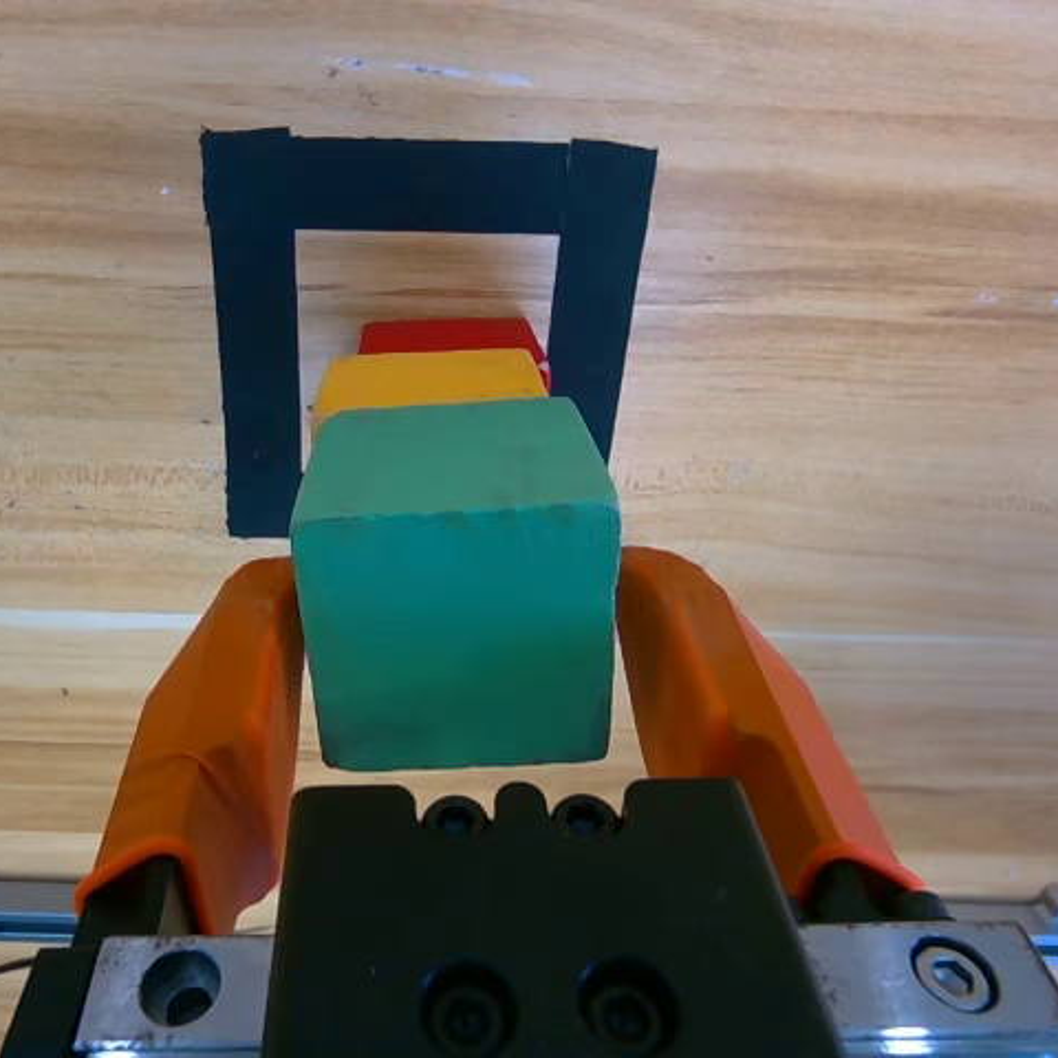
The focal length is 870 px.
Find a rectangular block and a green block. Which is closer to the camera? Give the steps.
Rectangular block: at (393, 380), depth ≈ 16.3 cm
Green block: at (457, 527), depth ≈ 10.9 cm
Compare the depths: 10.9 < 16.3
Closer: green block
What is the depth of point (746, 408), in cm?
22.4
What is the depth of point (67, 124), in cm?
19.2
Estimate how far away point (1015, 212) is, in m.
0.200
